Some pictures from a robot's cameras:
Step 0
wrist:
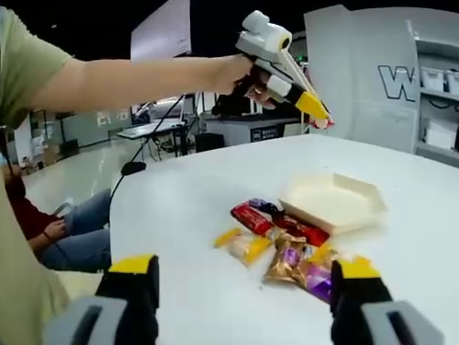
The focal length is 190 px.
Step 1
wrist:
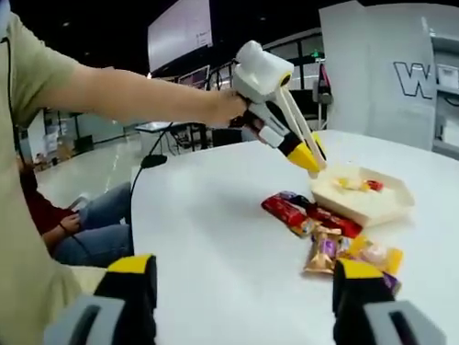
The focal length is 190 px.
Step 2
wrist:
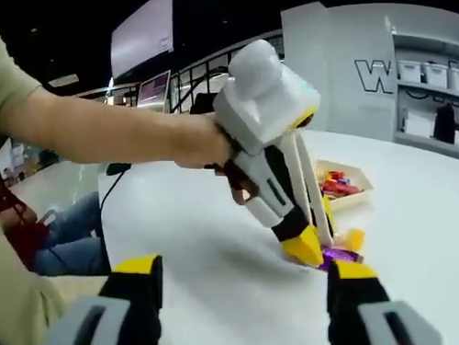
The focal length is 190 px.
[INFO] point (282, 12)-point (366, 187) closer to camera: point (366, 187)
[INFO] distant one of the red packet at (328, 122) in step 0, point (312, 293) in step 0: red packet at (328, 122) in step 0
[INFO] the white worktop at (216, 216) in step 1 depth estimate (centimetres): 31.4
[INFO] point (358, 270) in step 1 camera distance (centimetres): 7.8
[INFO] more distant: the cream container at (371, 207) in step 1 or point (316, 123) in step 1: point (316, 123) in step 1
